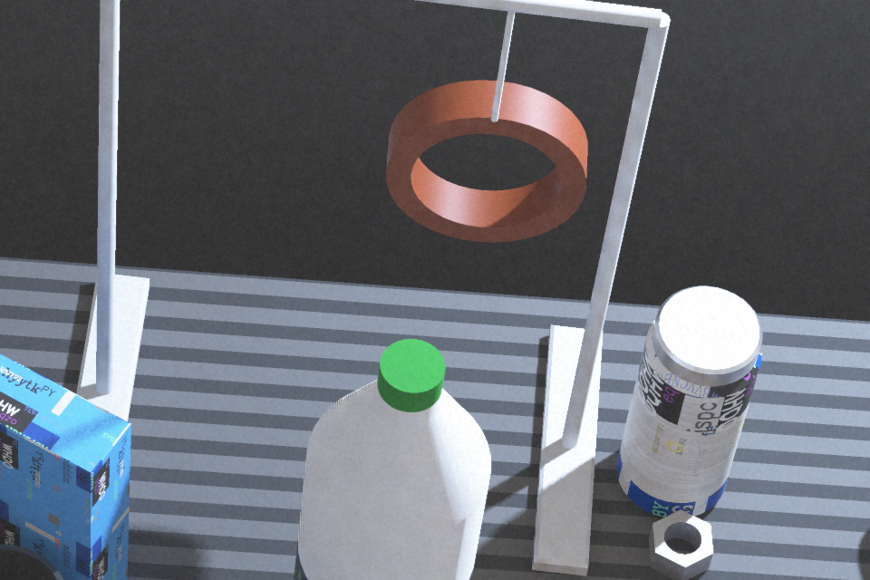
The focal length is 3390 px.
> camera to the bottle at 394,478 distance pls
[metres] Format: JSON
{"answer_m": 1.57}
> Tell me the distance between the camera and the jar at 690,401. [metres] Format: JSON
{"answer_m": 1.78}
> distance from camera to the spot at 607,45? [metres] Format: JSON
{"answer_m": 2.14}
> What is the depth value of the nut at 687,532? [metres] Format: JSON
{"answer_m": 1.87}
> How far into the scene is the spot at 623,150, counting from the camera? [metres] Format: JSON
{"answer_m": 1.68}
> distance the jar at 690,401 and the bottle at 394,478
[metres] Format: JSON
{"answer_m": 0.26}
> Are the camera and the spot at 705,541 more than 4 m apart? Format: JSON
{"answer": false}
